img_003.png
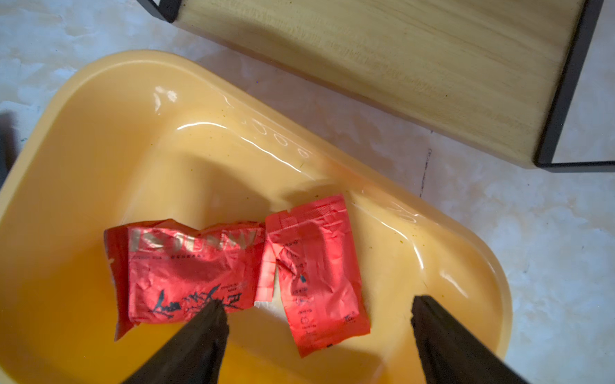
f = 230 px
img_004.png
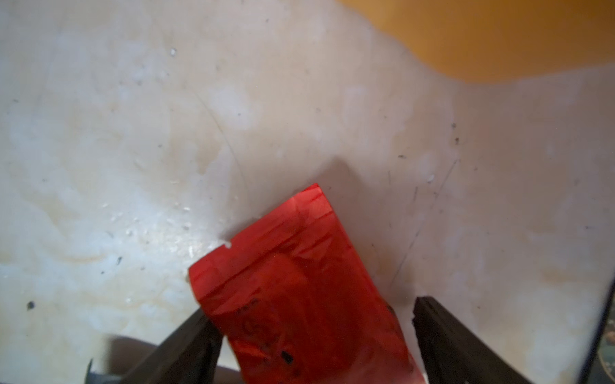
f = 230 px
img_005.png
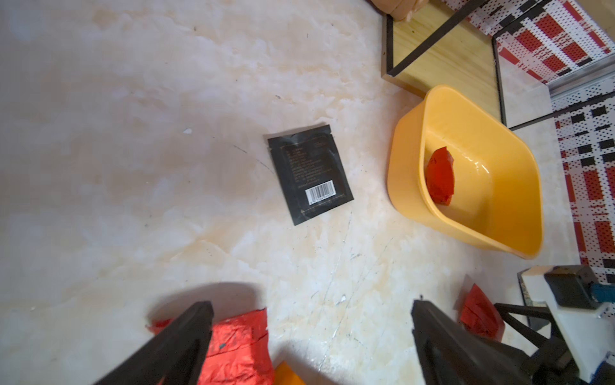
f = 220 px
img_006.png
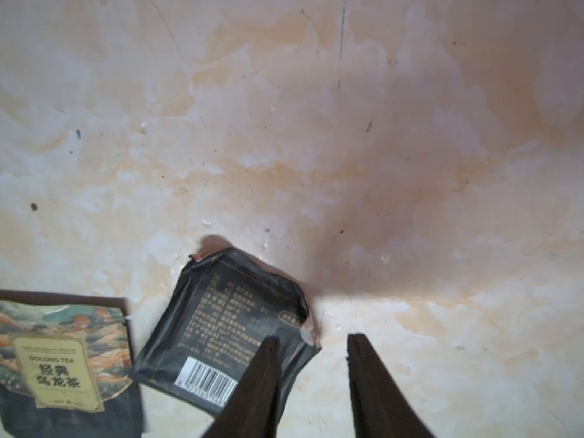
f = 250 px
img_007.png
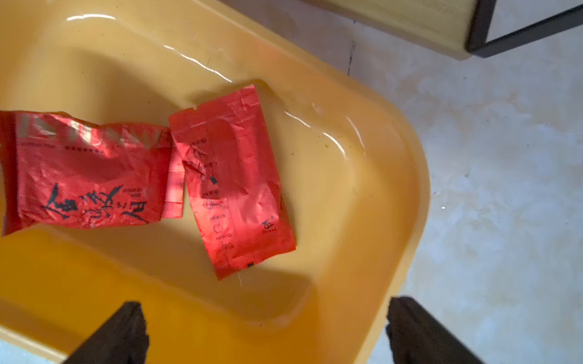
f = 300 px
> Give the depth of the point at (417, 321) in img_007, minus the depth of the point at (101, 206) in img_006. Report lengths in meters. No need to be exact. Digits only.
-0.03
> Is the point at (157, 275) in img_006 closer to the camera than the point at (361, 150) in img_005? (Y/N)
Y
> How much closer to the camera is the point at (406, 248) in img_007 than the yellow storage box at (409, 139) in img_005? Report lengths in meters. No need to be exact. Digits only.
0.09
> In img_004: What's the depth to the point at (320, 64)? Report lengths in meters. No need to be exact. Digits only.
0.09
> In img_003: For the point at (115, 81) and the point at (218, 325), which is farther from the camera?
point at (115, 81)
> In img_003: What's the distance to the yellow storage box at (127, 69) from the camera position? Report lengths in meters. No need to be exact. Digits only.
0.11
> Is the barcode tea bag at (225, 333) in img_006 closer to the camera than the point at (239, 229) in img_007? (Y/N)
Y
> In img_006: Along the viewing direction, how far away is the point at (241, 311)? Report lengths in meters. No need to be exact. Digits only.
0.12
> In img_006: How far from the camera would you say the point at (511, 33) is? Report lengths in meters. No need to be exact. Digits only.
0.09
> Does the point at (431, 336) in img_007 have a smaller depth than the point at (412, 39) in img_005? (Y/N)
Y
